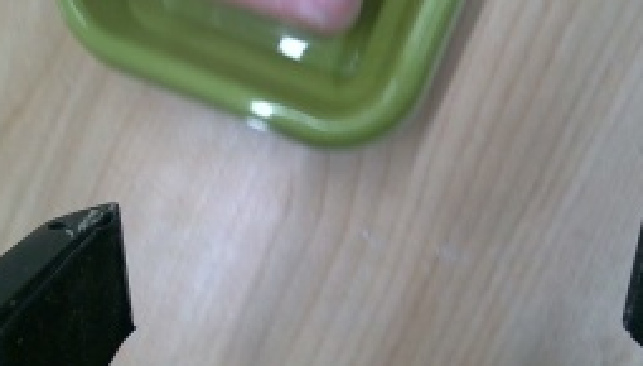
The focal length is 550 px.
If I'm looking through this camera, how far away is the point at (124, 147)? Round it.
17 centimeters.
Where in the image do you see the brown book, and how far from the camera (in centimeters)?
No brown book in view, so I can't say.
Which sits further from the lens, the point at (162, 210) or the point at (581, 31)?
The point at (162, 210).
